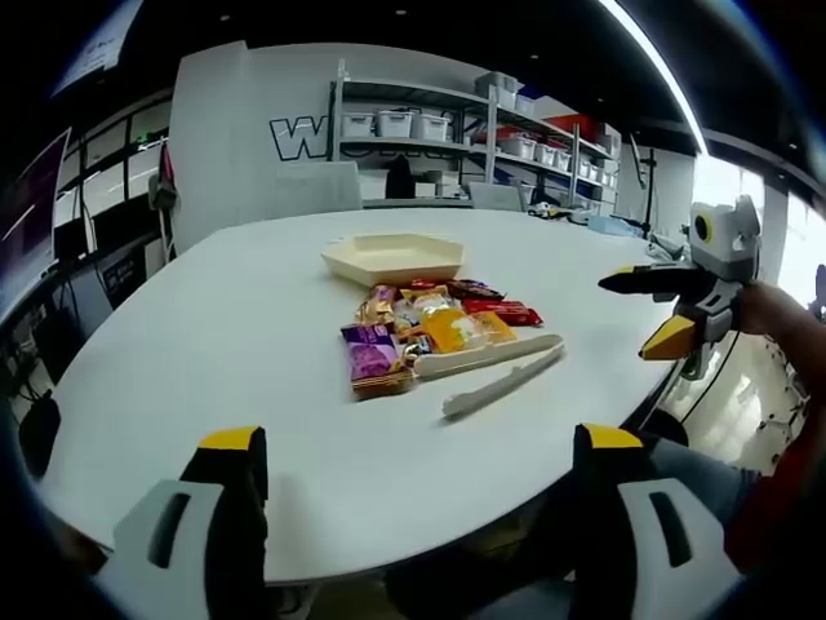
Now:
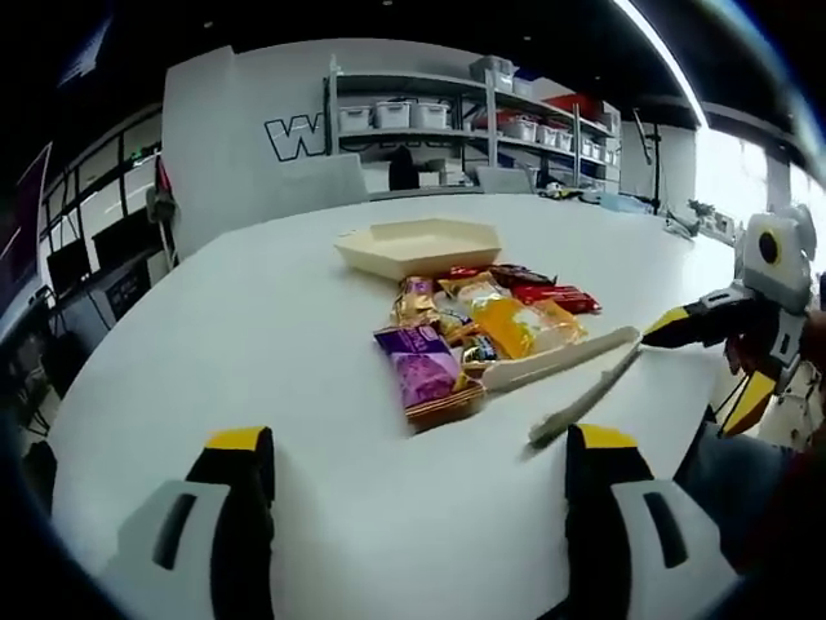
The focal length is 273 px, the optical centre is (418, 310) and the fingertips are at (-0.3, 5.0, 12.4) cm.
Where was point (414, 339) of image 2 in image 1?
[369, 333]
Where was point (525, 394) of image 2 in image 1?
[448, 381]
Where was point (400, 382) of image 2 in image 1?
[351, 363]
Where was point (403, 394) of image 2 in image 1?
[352, 371]
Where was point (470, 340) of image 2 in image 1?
[413, 338]
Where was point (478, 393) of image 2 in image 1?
[408, 376]
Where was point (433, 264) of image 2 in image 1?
[398, 275]
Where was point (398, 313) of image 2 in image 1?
[362, 314]
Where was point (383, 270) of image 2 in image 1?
[359, 277]
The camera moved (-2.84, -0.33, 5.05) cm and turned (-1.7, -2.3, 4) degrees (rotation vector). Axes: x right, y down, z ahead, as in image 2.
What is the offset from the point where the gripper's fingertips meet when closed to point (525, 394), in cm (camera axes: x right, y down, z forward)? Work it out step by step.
Same point in image 1: (448, 381)
Lens distortion: too large to triangulate
Depth by eye ≈ 14.5 cm
Right of the camera ≈ 6.3 cm
Down from the camera ≈ 4.9 cm
From the fingertips = (right, down, depth) - fingertips = (6.3, 4.9, 14.5) - (-0.3, 5.0, 12.4) = (6.6, -0.1, 2.1) cm
Between the fingers? no
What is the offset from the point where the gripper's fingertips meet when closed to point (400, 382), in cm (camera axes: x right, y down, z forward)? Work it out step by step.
Same point in image 1: (351, 363)
Lens distortion: small
Corrected for the turn = (351, 363) rotated by (1.7, 2.3, -4) degrees = (366, 358)
Parallax in x = 366 - 400 = -34 px
Pixels from centre = 366 - 418 = -52 px
Depth = (focal length × move right - pixels from centre × move ahead) / parallax = (273 × (-2.84) - (-52) × 5.05) / (-34) = (-775.32 - (-262.6)) / (-34) = -512.72 / (-34) = 15.1 cm
Right of the camera = (x - centre x) × depth / focal length = (400 - 418) × 15.1 / 273 = -1.0 cm
Down from the camera = (y - centre y) × depth / focal length = (382 - 310) × 15.1 / 273 = 4.0 cm
From the fingertips = (right, down, depth) - fingertips = (-1.0, 4.0, 15.1) - (-0.3, 5.0, 12.4) = (-0.7, -1.0, 2.7) cm
Between the fingers? no
